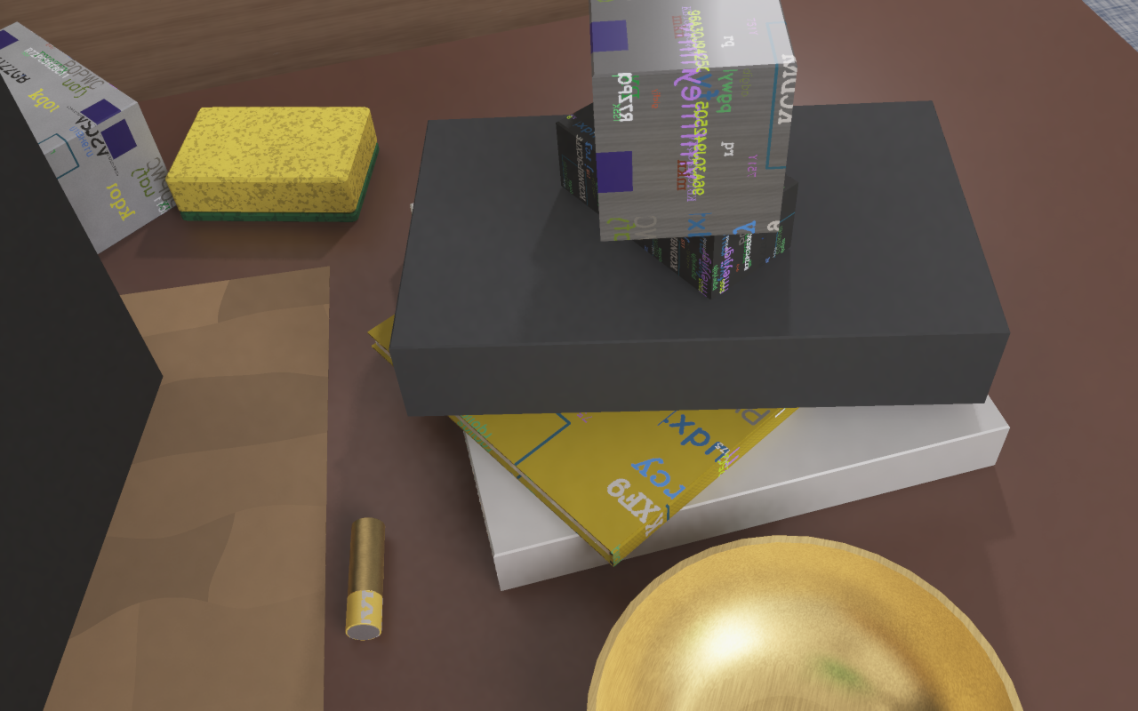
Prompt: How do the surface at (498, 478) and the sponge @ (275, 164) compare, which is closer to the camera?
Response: surface at (498, 478)

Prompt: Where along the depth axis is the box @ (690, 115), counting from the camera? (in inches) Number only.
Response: 14.3

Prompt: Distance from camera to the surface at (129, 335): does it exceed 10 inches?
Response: yes

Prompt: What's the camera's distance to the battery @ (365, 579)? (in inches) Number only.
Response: 17.3

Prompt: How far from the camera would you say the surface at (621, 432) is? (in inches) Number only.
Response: 17.7

